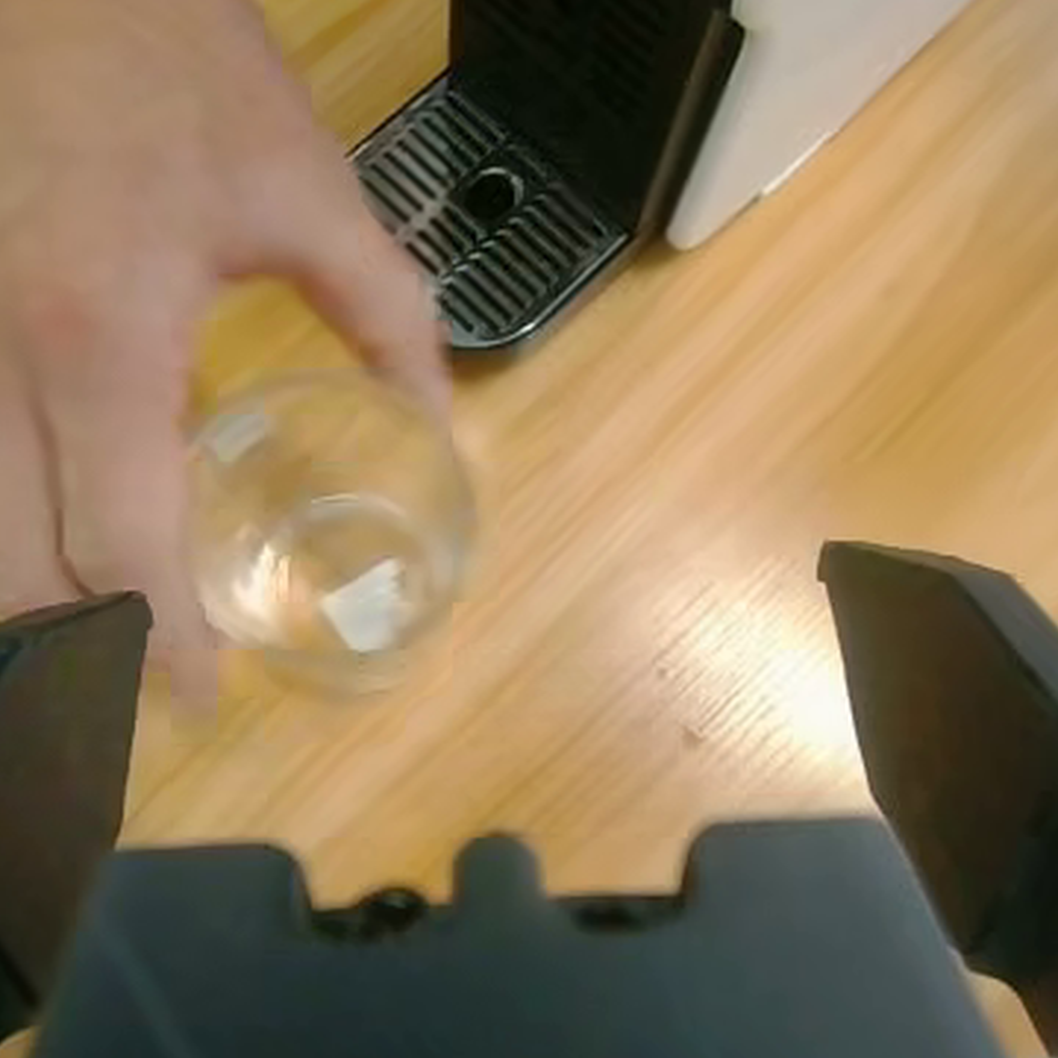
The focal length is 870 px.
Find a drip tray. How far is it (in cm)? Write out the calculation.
Location: (506, 236)
Endpoints: (379, 129), (559, 310)
Size in pixels = sqrt((559 - 379)^2 + (310 - 129)^2) = 255 px
Real size ≈ 8.4 cm
Depth = focal length * real size / size in pixels = 870 * 8.4 / 255 = 28.7 cm
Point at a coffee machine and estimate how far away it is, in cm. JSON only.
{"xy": [659, 51], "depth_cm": 22.2}
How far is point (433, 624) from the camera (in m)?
0.28
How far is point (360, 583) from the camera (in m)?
0.28
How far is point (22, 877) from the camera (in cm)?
8.5
